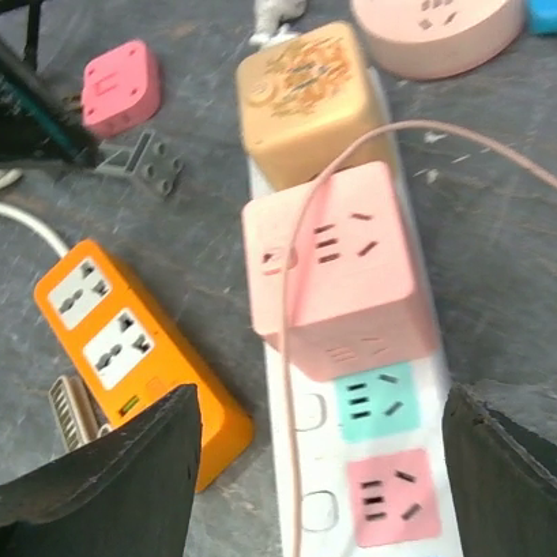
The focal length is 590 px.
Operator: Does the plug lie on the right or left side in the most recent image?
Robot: right
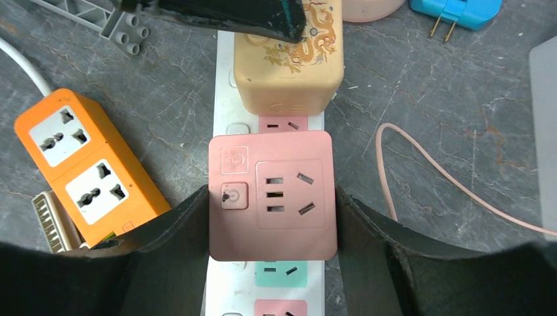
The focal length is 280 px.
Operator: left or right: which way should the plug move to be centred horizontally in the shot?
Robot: left
